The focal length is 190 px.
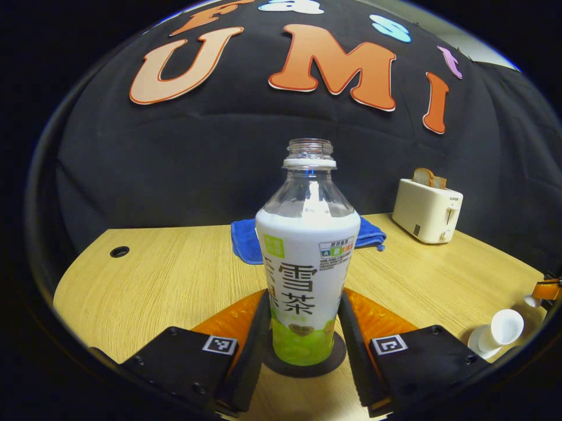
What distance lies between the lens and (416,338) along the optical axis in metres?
0.05

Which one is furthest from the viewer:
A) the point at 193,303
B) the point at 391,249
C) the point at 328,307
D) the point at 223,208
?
the point at 223,208

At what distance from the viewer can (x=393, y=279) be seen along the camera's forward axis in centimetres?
25.7

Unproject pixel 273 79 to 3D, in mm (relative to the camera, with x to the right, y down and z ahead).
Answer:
(-30, -340, 330)

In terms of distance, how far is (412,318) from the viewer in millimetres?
167

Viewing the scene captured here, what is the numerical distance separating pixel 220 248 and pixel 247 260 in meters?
0.08

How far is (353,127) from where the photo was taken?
418 mm

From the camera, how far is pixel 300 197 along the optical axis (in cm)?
9.2

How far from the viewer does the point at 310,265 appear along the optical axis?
3.40 inches

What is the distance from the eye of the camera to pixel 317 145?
9.3 cm

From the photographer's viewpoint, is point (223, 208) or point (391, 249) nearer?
point (391, 249)

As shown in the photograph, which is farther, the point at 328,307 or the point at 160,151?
the point at 160,151

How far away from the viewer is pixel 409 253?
0.33 metres

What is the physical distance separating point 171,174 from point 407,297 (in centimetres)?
55.0

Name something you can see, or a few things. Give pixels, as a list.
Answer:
- uncapped water bottle (306,264)

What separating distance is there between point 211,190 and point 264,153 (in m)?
0.16

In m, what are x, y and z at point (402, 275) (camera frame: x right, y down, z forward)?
(0.213, 0.133, 0.263)

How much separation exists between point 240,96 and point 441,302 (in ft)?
1.96
